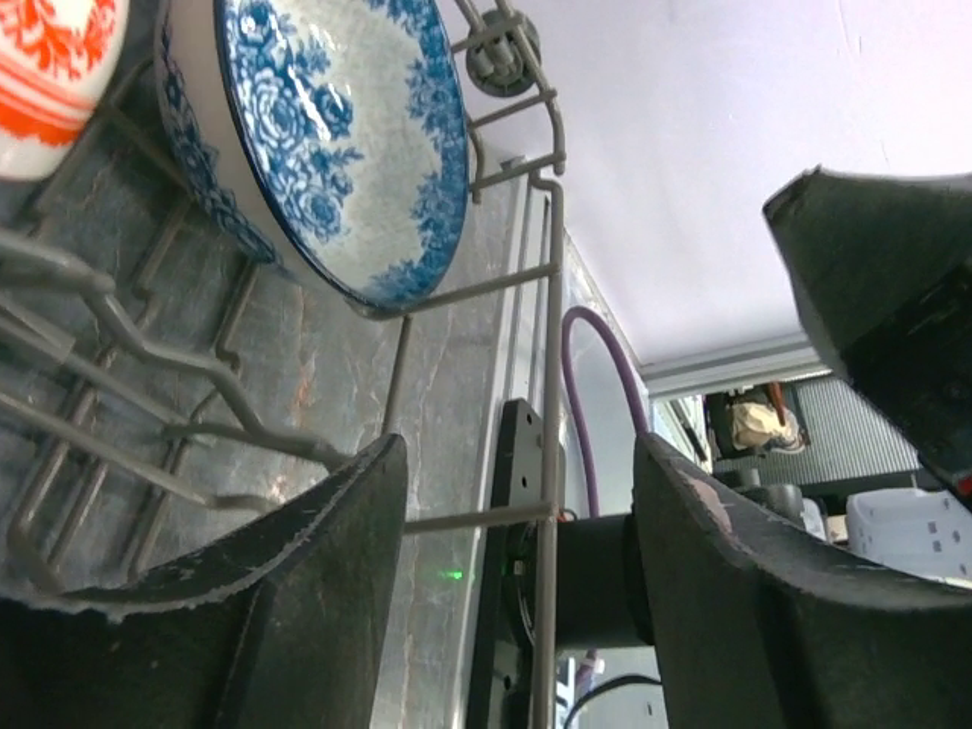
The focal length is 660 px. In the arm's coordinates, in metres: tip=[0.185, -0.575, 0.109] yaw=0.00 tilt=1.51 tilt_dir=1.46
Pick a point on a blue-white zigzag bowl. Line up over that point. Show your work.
Blue-white zigzag bowl: pixel (307, 84)
Spot straight below the gripper: (226, 515)
Gap right in the image ≈ -0.031 m, ignoring height (the point only appears right of the landing spot because of the viewpoint)
Gap up in the image ≈ 0.138 m
Image right, in the arm's axes = (cos(yaw), sin(yaw)) = (cos(0.00), sin(0.00)) = (1.000, 0.000)
Image up, in the arm's axes = (-sin(yaw), cos(yaw)) = (0.000, 1.000)
Move = gap right × image right + gap up × image up = -0.031 × (1.000, 0.000) + 0.138 × (0.000, 1.000) = (-0.031, 0.138) m
New position = tip + move = (0.185, -0.575) + (-0.031, 0.138) = (0.154, -0.437) m
Length of the move = √((-0.031)² + 0.138²) = 0.141 m
Lined up to begin with (within 0.02 m)? 0.141 ≥ 0.02, so no
